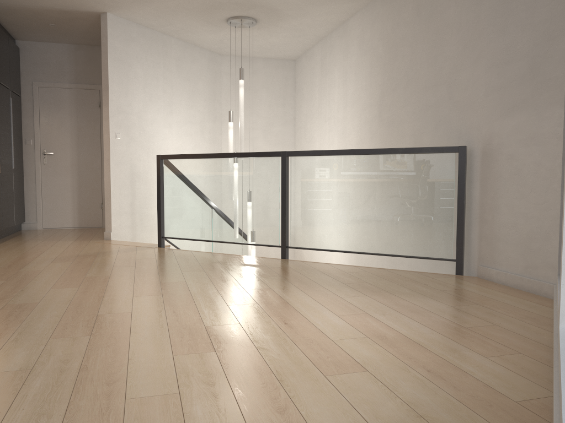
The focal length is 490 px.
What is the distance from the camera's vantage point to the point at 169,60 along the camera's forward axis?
6693 mm

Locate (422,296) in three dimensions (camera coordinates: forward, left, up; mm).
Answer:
(3128, -898, -541)

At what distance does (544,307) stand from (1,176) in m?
5.90

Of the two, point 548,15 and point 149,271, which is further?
point 149,271

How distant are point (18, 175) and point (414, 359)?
641 centimetres

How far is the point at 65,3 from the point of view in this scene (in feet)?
17.9

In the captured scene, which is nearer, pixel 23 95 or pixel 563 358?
pixel 563 358

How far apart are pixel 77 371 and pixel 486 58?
337cm

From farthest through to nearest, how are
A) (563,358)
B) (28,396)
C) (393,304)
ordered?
1. (393,304)
2. (28,396)
3. (563,358)

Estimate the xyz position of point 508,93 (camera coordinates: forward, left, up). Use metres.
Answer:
(3.40, -1.57, 0.82)

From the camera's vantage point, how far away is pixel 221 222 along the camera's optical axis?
16.1 ft

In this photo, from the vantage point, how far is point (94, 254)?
479 centimetres

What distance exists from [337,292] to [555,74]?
1.92 meters

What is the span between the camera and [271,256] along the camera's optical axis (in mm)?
8166

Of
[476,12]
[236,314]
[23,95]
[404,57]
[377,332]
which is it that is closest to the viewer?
[377,332]

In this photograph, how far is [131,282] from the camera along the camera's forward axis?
351 cm

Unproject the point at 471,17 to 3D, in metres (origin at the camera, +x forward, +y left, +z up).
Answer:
(3.77, -1.46, 1.49)

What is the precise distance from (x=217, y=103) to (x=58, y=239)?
315 centimetres

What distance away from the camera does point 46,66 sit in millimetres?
7049

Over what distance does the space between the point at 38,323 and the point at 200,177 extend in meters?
2.68

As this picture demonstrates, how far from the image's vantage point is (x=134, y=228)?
6.24m

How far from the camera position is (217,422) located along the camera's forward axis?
150 centimetres
